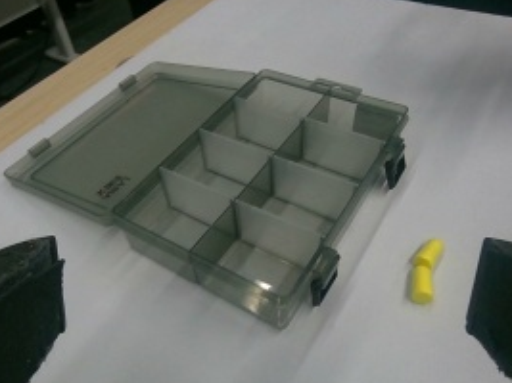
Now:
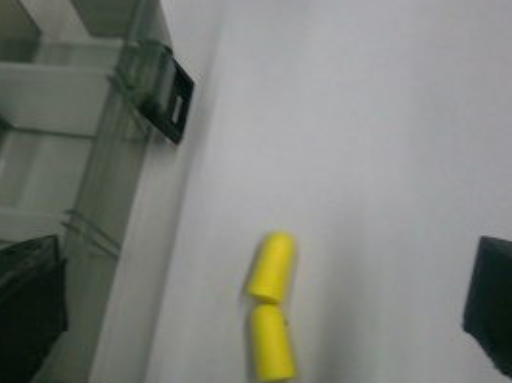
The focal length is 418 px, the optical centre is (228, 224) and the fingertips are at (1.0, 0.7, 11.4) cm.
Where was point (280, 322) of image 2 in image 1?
[430, 273]
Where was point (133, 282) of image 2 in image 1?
[350, 243]
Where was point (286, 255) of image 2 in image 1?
[439, 248]
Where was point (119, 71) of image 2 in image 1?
[385, 145]
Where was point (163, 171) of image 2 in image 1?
[377, 199]
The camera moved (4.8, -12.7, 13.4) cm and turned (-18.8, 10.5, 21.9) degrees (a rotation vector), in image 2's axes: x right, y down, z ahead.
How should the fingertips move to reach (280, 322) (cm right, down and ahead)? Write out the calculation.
Same point in image 1: (430, 273)
Lens distortion: small
With the camera's turn undone = (430, 273) rotated by (18.8, -10.5, -21.9) degrees = (327, 75)
Disparity in y = 75 - 322 = -247 px
Pixels from centre = 75 - 224 = -149 px
Depth = (focal length · move down - pixels from centre · move ahead) / disparity = (418 · (-12.7) - (-149) · 13.4) / (-247) = (-5308.6 - (-1996.6)) / (-247) = -3312 / (-247) = 13.4 cm
Right of the camera = (x - centre x) · depth / focal length = (280 - 228) · 13.4 / 418 = 1.7 cm
Down from the camera = (y - centre y) · depth / focal length = (322 - 224) · 13.4 / 418 = 3.1 cm
Offset = (right, down, depth) - fingertips = (1.7, 3.1, 13.4) - (1.0, 0.7, 11.4) = (0.7, 2.4, 2.0) cm
Is that point where the fingertips would close? no
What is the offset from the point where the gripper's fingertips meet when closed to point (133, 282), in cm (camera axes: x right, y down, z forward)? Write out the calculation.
Same point in image 1: (350, 243)
Lens distortion: small
With the camera's turn undone = (350, 243) rotated by (18.8, -10.5, -21.9) degrees = (247, 73)
Disparity in y = 73 - 282 = -209 px
Pixels from centre = 73 - 224 = -151 px
Depth = (focal length · move down - pixels from centre · move ahead) / disparity = (418 · (-12.7) - (-151) · 13.4) / (-209) = (-5308.6 - (-2023.4)) / (-209) = -3285.2 / (-209) = 15.7 cm
Right of the camera = (x - centre x) · depth / focal length = (133 - 228) · 15.7 / 418 = -3.6 cm
Down from the camera = (y - centre y) · depth / focal length = (282 - 224) · 15.7 / 418 = 2.2 cm
Offset = (right, down, depth) - fingertips = (-3.6, 2.2, 15.7) - (1.0, 0.7, 11.4) = (-4.6, 1.5, 4.3) cm
Is that point where the fingertips would close? no
